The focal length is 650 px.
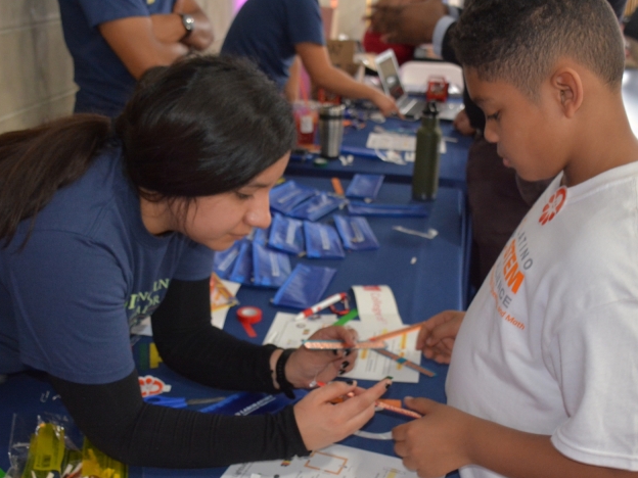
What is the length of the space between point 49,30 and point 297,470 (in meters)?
1.93

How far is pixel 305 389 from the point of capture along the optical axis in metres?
1.29

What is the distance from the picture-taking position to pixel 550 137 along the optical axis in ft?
3.25

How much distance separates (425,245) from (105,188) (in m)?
1.09

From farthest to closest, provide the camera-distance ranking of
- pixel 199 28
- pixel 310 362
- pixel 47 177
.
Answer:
pixel 199 28 → pixel 310 362 → pixel 47 177

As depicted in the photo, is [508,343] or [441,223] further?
[441,223]

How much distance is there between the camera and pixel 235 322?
151 cm

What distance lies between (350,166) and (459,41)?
1.47 m

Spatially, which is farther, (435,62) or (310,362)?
(435,62)

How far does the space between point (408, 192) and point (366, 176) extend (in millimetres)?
169

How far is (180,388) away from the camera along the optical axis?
128 centimetres

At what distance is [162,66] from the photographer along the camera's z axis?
110cm

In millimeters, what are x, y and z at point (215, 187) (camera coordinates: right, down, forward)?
(-158, -79, 998)

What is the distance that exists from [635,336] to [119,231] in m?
0.74

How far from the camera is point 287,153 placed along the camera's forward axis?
1.10 metres

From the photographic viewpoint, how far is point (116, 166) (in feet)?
3.45

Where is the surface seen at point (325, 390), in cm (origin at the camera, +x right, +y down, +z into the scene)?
(1, 26, 111)

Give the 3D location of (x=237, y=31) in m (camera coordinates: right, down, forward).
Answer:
(-0.37, -0.96, 2.99)

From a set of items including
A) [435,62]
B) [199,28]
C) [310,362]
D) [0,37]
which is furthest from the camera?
[435,62]

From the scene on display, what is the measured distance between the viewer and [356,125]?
3178mm

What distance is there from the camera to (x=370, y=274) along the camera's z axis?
1729mm

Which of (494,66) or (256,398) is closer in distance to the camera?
(494,66)

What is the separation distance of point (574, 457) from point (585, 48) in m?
0.58
